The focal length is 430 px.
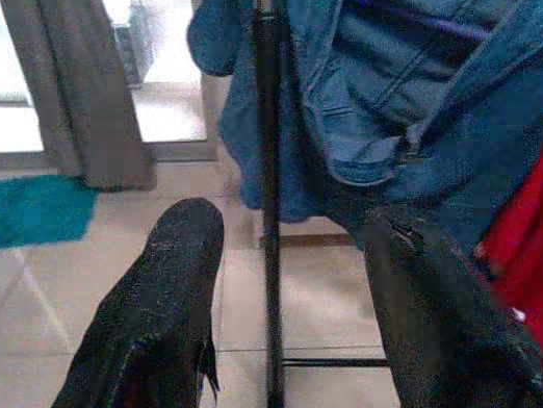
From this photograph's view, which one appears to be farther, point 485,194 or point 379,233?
point 485,194

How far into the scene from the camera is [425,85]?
36.9cm

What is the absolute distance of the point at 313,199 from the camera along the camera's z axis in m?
0.521

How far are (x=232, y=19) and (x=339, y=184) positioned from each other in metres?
0.217

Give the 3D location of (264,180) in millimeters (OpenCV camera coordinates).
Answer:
(-8, -26, 474)

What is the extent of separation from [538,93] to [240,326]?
760mm

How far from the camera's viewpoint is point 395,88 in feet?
1.272

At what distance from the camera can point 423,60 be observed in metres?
0.360

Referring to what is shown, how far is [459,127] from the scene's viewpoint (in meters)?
0.356

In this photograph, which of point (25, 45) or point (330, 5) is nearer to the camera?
point (330, 5)

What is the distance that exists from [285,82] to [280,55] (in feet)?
0.109

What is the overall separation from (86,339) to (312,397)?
2.756 ft

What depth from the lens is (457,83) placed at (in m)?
0.313

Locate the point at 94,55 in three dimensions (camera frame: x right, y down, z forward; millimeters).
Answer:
(-414, -345, 956)

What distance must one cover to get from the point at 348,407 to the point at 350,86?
0.639 metres

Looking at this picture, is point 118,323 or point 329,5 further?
point 329,5

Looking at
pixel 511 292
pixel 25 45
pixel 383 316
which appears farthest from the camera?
pixel 25 45

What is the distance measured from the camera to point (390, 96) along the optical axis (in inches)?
15.45

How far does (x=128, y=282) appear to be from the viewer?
69mm

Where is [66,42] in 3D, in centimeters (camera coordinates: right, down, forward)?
(-46.7, -36.8, 92.9)

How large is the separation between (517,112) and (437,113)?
0.202 feet

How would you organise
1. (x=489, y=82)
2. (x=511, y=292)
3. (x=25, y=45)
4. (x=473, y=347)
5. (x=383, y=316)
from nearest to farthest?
(x=473, y=347) < (x=383, y=316) < (x=489, y=82) < (x=511, y=292) < (x=25, y=45)

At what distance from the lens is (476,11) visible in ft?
1.012
